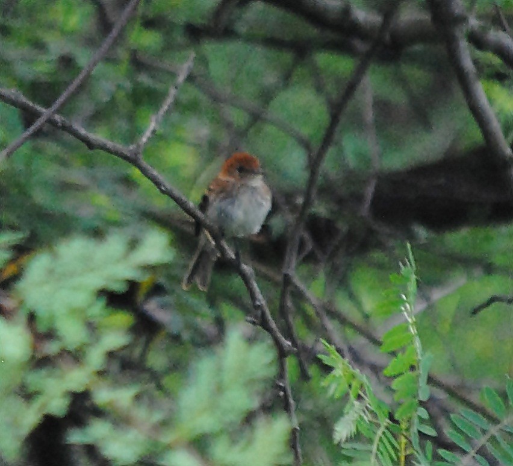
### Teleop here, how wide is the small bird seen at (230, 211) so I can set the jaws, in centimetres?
4.7 cm

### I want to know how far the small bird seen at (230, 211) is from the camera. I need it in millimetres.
812 mm

